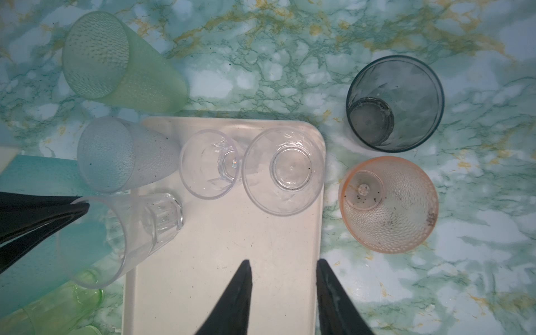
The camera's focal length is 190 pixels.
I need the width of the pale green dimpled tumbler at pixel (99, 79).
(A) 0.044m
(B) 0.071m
B
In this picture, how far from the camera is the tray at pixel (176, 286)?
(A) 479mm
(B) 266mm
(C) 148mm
B
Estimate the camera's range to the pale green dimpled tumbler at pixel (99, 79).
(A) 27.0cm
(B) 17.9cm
B
